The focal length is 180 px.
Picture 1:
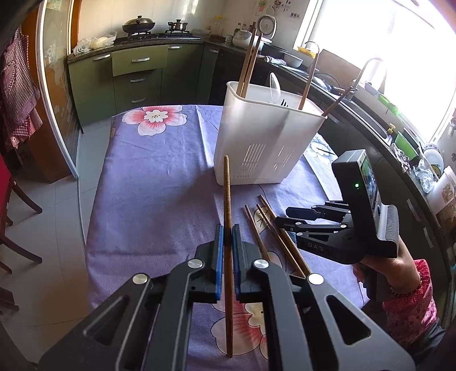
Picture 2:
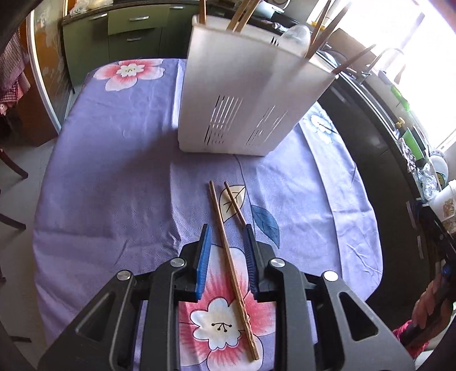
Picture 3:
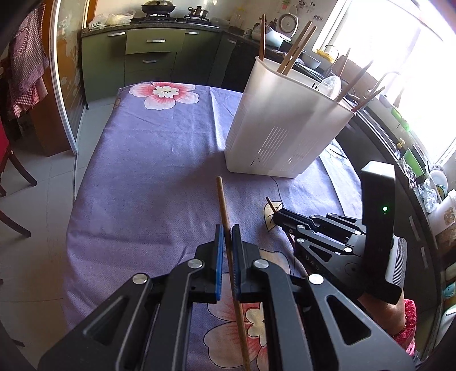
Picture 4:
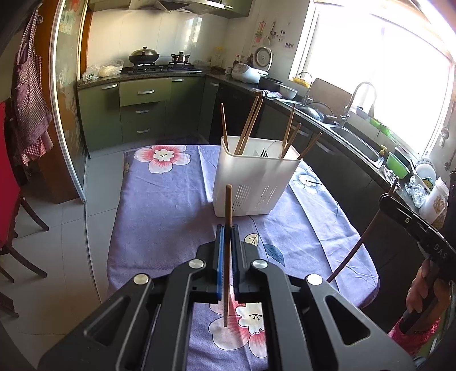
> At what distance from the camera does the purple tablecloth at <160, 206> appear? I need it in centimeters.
35.2 centimetres
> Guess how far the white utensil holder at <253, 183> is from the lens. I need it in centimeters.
30.5 centimetres
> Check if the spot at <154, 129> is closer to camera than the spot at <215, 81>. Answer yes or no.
no
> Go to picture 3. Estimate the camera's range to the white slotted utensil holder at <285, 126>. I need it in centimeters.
18.7 centimetres
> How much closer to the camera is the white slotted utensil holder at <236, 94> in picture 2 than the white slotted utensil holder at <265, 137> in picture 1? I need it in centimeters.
7.7 centimetres
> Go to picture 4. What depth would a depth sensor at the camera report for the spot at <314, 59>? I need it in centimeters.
118.7 centimetres
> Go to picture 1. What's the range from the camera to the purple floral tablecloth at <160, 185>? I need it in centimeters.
26.8 centimetres
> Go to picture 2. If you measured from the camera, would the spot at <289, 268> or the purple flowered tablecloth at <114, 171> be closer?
the spot at <289, 268>
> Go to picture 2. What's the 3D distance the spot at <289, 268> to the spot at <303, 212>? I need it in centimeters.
18.4 centimetres
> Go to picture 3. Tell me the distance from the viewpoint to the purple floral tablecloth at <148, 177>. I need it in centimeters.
21.3 centimetres
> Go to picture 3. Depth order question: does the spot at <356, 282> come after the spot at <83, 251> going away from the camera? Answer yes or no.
no
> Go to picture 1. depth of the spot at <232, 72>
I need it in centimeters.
114.2 centimetres
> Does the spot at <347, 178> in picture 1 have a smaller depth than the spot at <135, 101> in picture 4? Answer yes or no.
yes
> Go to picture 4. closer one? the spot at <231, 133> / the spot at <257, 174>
the spot at <257, 174>
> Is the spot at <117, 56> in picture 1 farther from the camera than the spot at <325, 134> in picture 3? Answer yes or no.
yes
